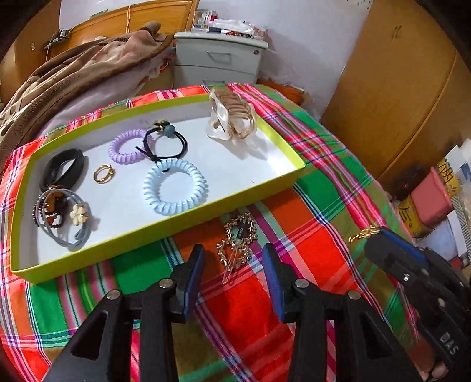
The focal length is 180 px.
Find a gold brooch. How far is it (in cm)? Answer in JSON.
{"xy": [235, 246], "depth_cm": 13.4}
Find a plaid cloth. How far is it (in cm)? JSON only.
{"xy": [323, 182], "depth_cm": 19.2}
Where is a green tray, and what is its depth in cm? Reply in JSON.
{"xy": [165, 226], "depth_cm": 10.9}
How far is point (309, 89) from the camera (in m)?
1.023
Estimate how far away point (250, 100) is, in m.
0.271
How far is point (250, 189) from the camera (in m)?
0.128
